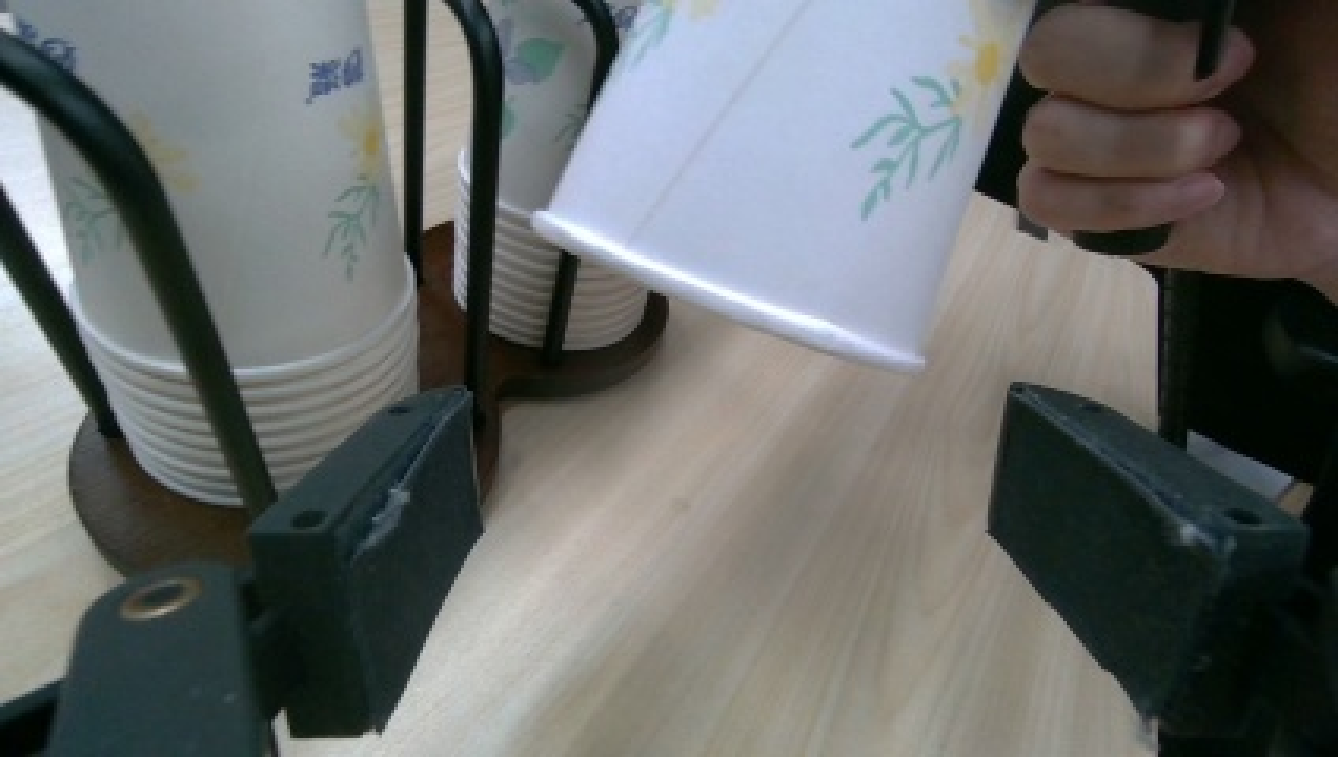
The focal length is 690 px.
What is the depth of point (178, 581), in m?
0.061
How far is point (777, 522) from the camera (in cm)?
22.2
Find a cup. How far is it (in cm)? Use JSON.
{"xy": [768, 181], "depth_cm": 8.9}
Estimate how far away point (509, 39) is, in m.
0.182
